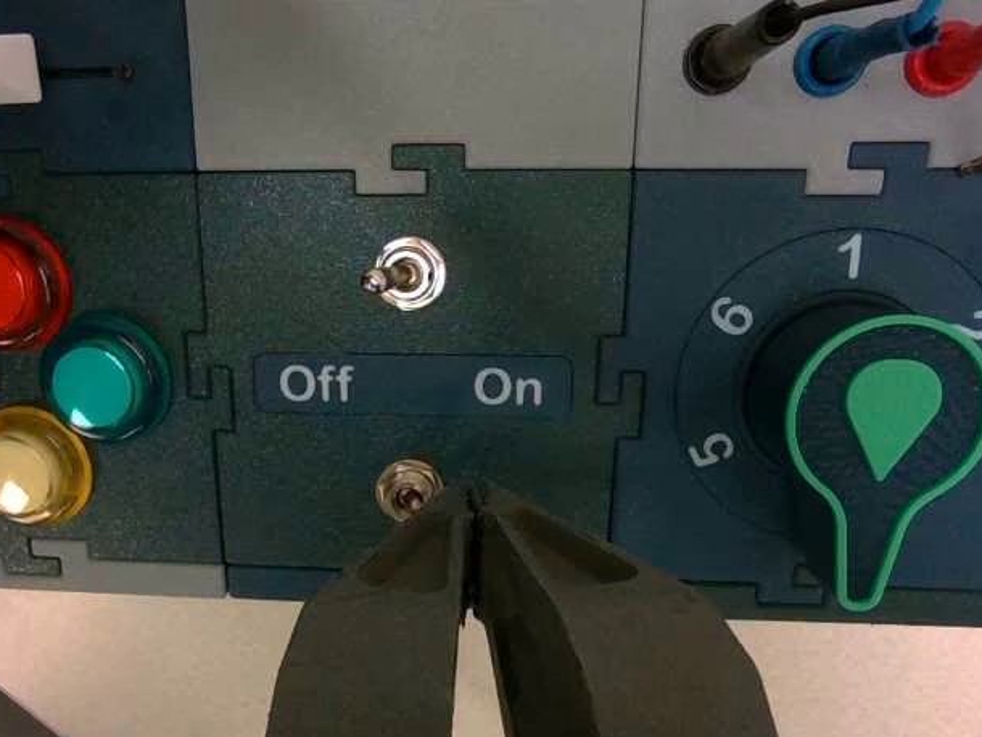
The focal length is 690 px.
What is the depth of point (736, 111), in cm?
14.4
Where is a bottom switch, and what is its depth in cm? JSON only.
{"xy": [406, 488], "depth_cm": 16.7}
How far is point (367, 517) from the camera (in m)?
0.17
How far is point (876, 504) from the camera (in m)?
0.14
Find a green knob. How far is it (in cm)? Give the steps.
Pixel: (887, 436)
Edges: (788, 387), (940, 496)
Size in pixels = sqrt((940 - 788)^2 + (496 - 387)^2) = 187 px
Physical size ≈ 3.9 cm
Depth = focal length * physical size / size in pixels = 690 * 3.9 / 187 = 14.4 cm
